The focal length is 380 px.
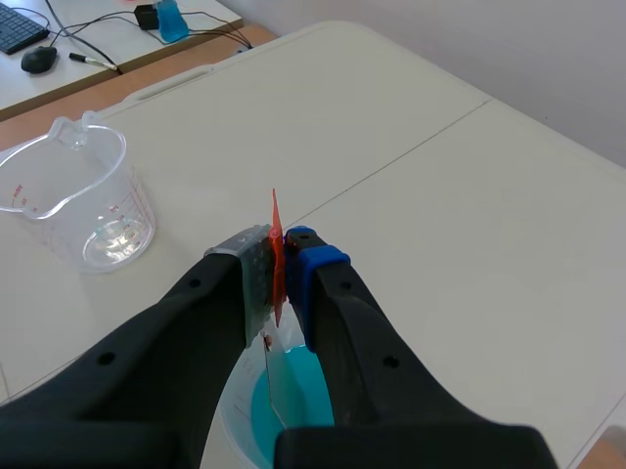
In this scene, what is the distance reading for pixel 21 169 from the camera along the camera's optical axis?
0.912 ft

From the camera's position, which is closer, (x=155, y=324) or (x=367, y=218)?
(x=155, y=324)

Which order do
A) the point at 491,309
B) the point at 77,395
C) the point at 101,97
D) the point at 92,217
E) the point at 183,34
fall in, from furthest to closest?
the point at 183,34, the point at 101,97, the point at 491,309, the point at 92,217, the point at 77,395

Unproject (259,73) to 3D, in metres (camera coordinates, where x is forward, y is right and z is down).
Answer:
(0.474, -0.074, -0.198)

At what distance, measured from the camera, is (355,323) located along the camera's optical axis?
2.98 inches

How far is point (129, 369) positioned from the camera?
62 millimetres

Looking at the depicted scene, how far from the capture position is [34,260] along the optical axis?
1.051 ft

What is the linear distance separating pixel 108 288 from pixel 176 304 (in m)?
0.264

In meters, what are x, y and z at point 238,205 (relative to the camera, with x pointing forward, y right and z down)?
(0.352, -0.074, -0.025)

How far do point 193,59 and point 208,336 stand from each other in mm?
959

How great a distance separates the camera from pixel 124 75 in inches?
34.09

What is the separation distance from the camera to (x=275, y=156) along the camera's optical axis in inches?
15.31

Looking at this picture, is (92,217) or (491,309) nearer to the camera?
(92,217)

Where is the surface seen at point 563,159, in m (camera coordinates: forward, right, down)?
(0.377, 0.244, -0.073)

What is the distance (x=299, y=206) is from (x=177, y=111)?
0.659 feet

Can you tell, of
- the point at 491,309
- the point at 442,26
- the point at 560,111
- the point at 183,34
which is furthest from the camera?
the point at 183,34

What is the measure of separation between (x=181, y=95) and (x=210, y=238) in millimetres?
217

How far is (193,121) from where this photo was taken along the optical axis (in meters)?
0.423

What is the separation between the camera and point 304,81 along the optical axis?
464mm

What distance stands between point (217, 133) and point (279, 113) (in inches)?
2.82

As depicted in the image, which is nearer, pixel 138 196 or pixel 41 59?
pixel 138 196

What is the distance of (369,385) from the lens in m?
0.060

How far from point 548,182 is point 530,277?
113 mm
